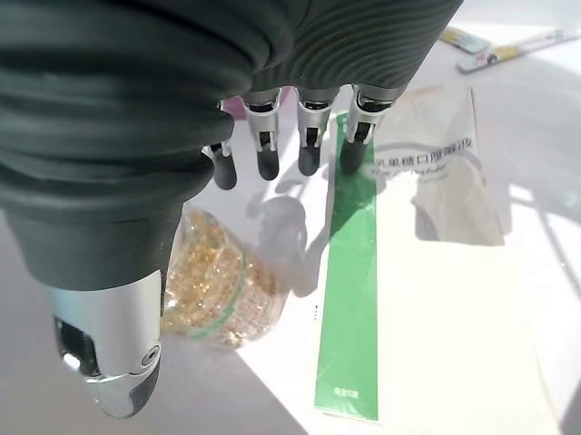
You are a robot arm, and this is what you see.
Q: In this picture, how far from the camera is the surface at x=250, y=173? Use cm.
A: roughly 23.7cm
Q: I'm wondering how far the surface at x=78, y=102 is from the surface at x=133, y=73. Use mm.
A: roughly 10mm
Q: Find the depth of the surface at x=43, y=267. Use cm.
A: roughly 5.8cm
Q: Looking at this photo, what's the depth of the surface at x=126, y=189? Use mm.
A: roughly 55mm
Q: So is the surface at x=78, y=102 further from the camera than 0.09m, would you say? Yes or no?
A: no
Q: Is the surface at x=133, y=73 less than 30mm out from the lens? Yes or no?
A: no
